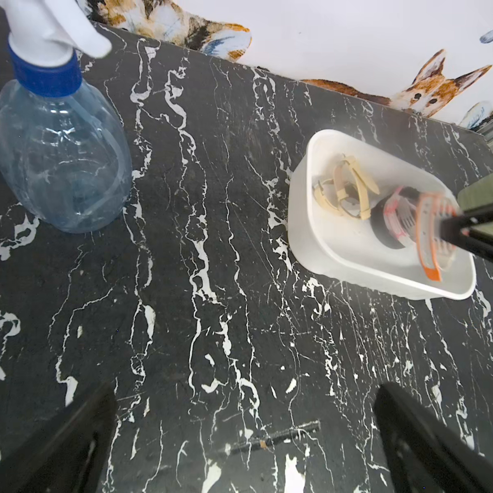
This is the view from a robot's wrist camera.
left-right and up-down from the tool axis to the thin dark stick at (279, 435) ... 3.0 centimetres to the right, 17.2 centimetres down
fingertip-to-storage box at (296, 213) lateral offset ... 5.5 centimetres to the right
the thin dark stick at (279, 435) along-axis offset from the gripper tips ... 8.6 centimetres
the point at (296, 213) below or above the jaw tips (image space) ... above
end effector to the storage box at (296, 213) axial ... 22.1 centimetres
